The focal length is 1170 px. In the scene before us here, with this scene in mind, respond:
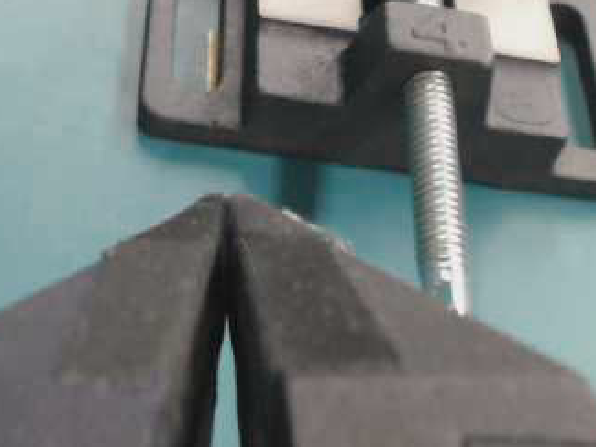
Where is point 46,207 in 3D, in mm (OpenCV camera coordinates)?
(-74, -4, 338)

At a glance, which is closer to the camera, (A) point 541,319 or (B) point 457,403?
(B) point 457,403

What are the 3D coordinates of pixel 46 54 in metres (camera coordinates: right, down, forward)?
(-0.082, -0.055, 0.375)

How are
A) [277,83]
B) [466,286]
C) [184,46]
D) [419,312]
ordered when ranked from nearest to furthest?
[419,312], [466,286], [277,83], [184,46]

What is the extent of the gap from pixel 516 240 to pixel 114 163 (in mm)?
128

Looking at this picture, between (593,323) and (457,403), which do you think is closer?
(457,403)

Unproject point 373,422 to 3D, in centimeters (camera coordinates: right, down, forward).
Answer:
(0.5, 1.3, 7.9)

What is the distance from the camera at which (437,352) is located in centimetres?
9.0

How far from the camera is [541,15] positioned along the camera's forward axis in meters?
0.399

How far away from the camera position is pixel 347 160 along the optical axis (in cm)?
37.6

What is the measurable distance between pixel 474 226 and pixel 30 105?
14.5 centimetres

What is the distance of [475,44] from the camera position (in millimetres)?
346

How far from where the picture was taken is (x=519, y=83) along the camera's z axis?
0.377m

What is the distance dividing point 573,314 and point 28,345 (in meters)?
0.291

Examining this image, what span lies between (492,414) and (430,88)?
0.873 feet

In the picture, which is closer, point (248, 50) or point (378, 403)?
point (378, 403)

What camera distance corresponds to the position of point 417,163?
327mm

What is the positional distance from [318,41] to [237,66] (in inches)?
1.18

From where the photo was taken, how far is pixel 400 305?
4.03 inches

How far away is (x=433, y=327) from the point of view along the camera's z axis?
9.6 centimetres

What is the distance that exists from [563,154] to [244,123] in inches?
4.16

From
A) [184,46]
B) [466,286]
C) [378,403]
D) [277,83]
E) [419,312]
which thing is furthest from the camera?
[184,46]

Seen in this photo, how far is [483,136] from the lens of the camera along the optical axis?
36.4cm
